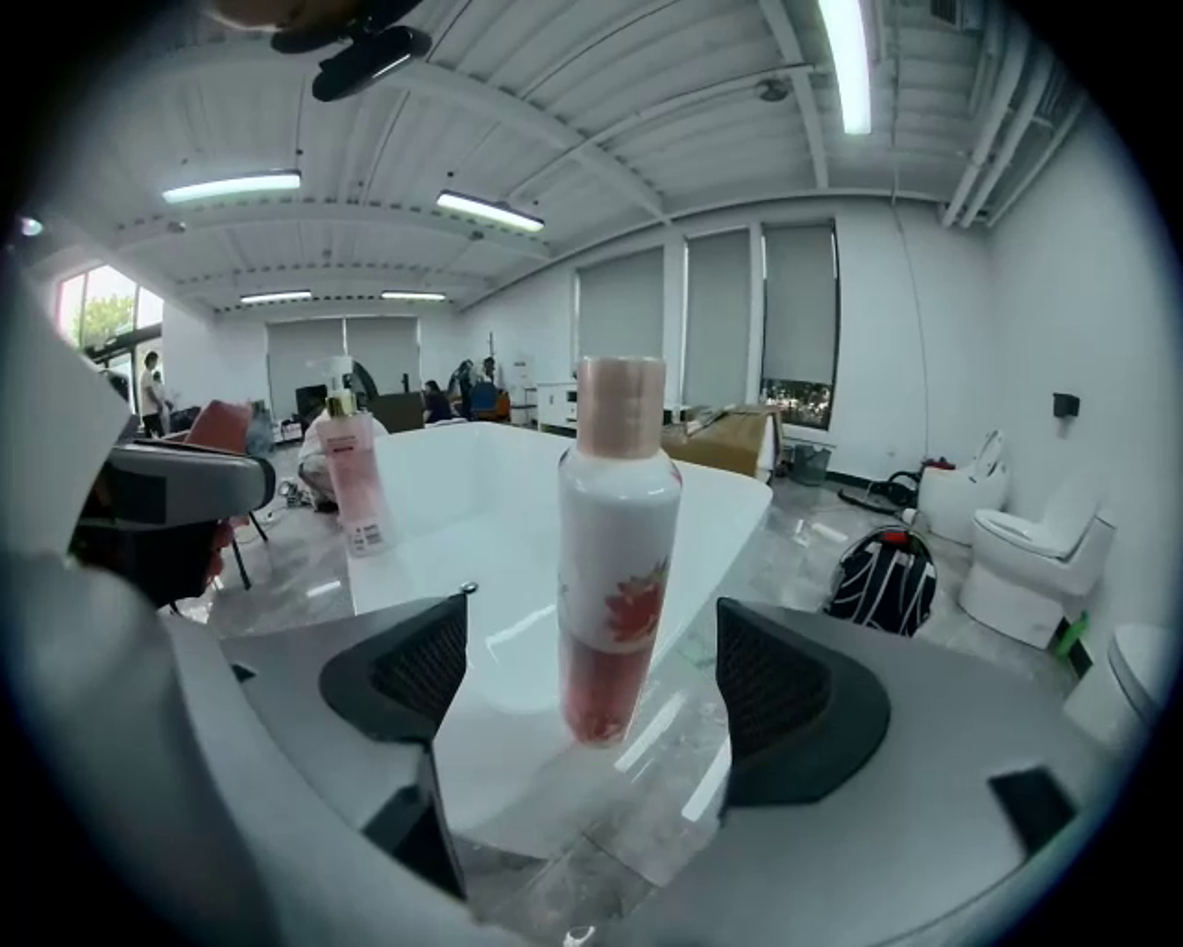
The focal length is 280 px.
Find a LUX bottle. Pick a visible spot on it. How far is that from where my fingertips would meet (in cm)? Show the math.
Where the fingertips would meet: at (573, 600), depth ~ 10.7 cm
LUX bottle: at (614, 555), depth ~ 8.8 cm
Ahead = object depth - fingertip depth = 8.8 - 10.7 = -1.9 cm
Right of the fingertips ~ 1.5 cm
Down from the fingertips ~ -2.5 cm
Straight-line distance = sqrt(ahead**2 + right**2 + down**2) = sqrt((-1.9)**2 + 1.5**2 + (-2.5)**2) = 3.5 cm
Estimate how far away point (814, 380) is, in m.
2.281
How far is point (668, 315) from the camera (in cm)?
312.7
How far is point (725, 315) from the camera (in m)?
2.726
